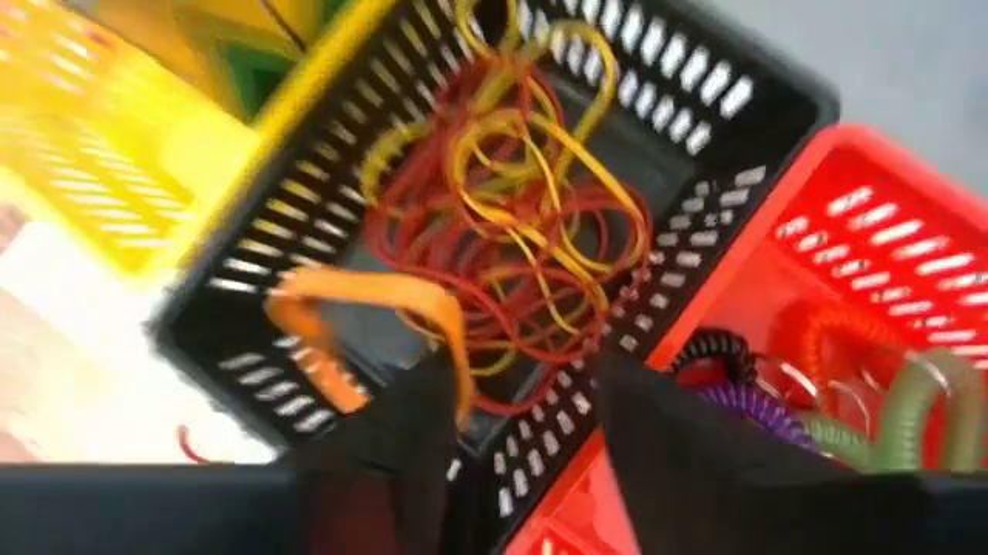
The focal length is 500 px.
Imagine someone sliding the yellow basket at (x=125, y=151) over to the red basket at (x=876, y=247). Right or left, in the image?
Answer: right
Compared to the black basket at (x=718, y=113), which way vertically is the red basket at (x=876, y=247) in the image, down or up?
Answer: down
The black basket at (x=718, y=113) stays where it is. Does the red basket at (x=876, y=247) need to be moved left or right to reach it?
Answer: left
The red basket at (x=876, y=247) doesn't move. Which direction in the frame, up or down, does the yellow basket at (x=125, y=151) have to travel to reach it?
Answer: down
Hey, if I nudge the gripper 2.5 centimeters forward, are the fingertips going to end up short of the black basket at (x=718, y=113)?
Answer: yes
